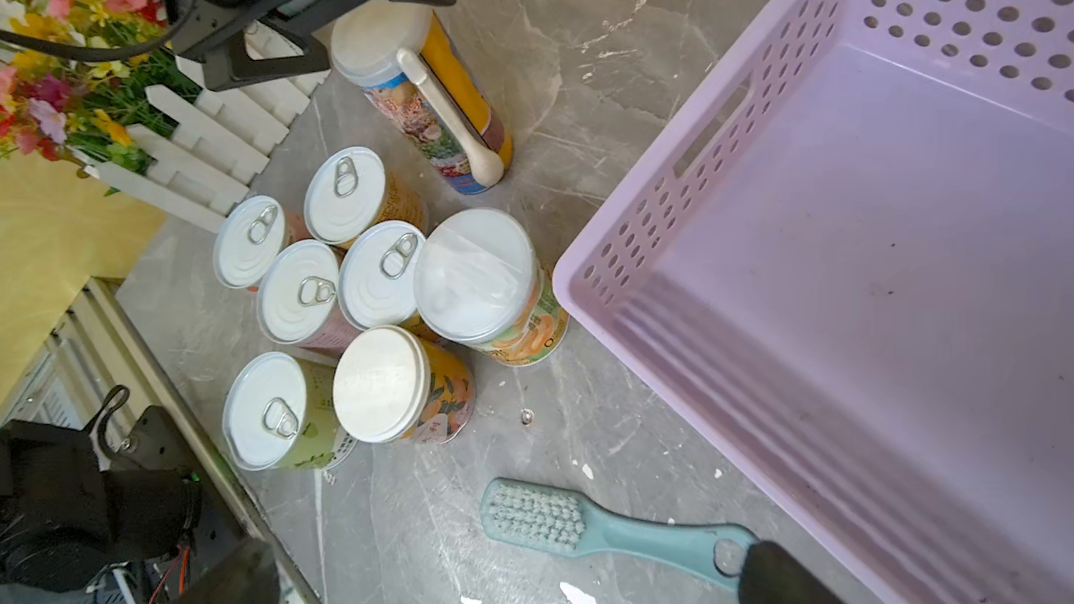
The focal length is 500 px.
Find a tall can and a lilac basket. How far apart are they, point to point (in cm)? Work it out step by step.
Tall can: at (392, 48), depth ~ 27.7 cm
Lilac basket: at (884, 259), depth ~ 28.3 cm
Difference in the image plane ~ 29.9 cm
Depth difference = 28.3 - 27.7 = 0.6 cm
Total distance = sqrt(difference in the image plane**2 + depth difference**2) = sqrt(29.9**2 + 0.6**2) = 29.9 cm
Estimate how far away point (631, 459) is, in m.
0.30
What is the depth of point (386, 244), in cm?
34.9
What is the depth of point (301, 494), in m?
0.39
